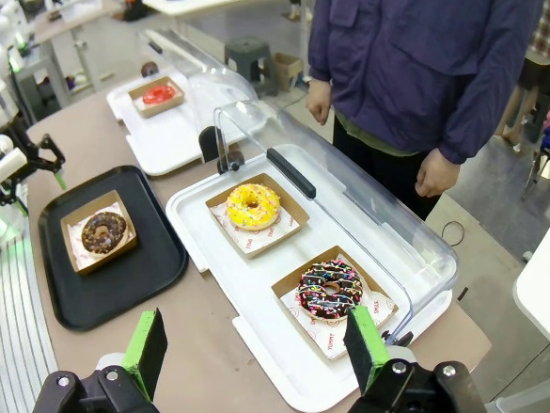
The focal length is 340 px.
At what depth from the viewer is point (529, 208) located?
1666mm

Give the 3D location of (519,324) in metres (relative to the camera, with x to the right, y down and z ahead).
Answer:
(1.122, 0.539, 1.212)

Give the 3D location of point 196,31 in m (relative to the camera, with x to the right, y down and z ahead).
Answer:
(-0.858, -1.896, 3.296)

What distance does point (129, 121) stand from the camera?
32.75 inches

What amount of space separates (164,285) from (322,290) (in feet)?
0.81

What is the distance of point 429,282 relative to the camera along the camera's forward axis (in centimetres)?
34.7

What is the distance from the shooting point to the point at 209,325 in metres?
0.48

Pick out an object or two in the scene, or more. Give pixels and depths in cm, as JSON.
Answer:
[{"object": "black tray", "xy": [144, 277], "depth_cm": 53.4}, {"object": "red-glazed donut", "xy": [160, 95], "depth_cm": 86.1}]

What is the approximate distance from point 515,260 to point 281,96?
6.468 feet

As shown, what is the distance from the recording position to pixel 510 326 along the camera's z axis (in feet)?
3.98

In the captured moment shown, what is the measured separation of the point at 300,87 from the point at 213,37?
126.2cm

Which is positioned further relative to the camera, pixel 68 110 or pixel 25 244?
pixel 68 110

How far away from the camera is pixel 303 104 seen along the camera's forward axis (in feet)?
8.02

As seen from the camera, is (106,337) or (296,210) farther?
(296,210)

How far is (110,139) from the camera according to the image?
80.3cm

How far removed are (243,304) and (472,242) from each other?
4.931 ft

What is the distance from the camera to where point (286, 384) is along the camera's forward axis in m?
0.40

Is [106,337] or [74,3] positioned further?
[74,3]
